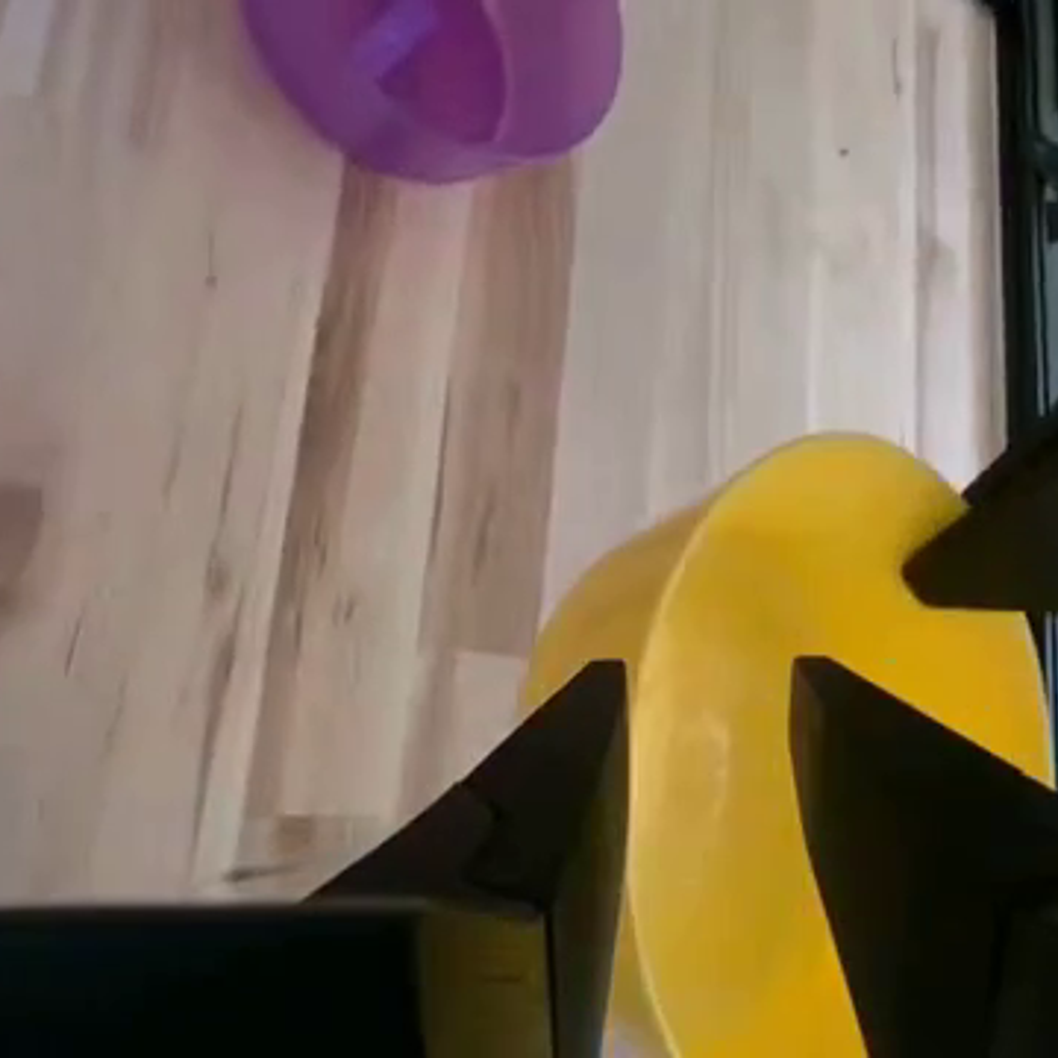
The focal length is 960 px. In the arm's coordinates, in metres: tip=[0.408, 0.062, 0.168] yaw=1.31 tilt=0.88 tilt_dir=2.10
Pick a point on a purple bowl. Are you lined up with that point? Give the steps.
Purple bowl: at (454, 89)
Where the gripper would land if lowered vertically: (224, 726)
Offset right in the picture ≈ 0.051 m
Offset up in the picture ≈ 0.207 m
Picture right, in the arm's axes = (cos(yaw), sin(yaw)) = (cos(1.31), sin(1.31)) = (0.258, 0.966)
Picture up, in the arm's axes = (-sin(yaw), cos(yaw)) = (-0.966, 0.258)
Move = offset right * picture right + offset up * picture up = 0.051 * (0.258, 0.966) + 0.207 * (-0.966, 0.258) = (-0.187, 0.103) m
Goal = tip + move = (0.408, 0.062) + (-0.187, 0.103) = (0.221, 0.165) m
Distance to move = sqrt((-0.187)^2 + 0.103^2) = 0.213 m
Lined up (within 0.02 m)? 0.213 >= 0.02, so no
